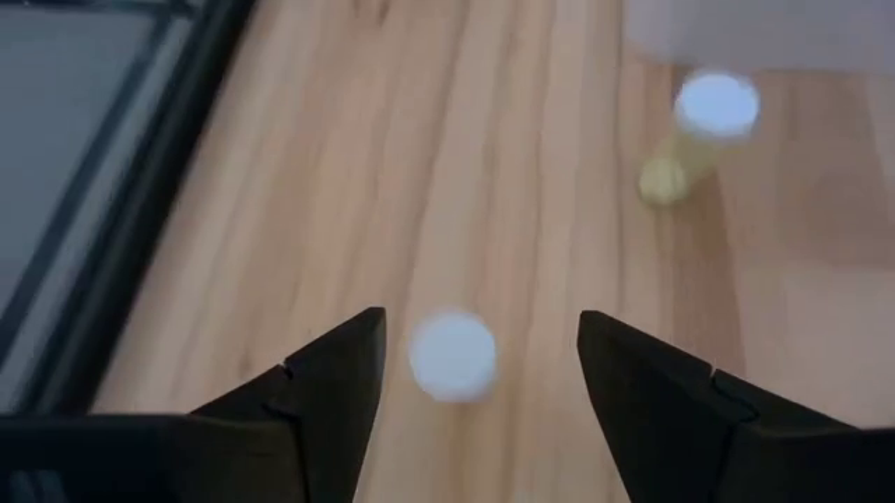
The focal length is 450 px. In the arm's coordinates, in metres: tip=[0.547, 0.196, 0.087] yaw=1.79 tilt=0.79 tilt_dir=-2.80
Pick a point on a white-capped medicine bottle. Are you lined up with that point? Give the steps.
White-capped medicine bottle: pixel (452, 354)
Where the gripper would land, going straight down: (496, 359)
Gap right in the image ≈ -0.013 m
Gap up in the image ≈ 0.002 m
Image right, in the arm's axes = (cos(yaw), sin(yaw)) = (cos(1.79), sin(1.79)) = (-0.217, 0.976)
Image up, in the arm's axes = (-sin(yaw), cos(yaw)) = (-0.976, -0.217)
Move = gap right × image right + gap up × image up = -0.013 × (-0.217, 0.976) + 0.002 × (-0.976, -0.217) = (0.001, -0.013) m
Goal = tip + move = (0.547, 0.196) + (0.001, -0.013) = (0.548, 0.183) m
Length of the move = √(0.001² + (-0.013)²) = 0.013 m
Lined up (within 0.02 m)? 0.013 < 0.02, so yes
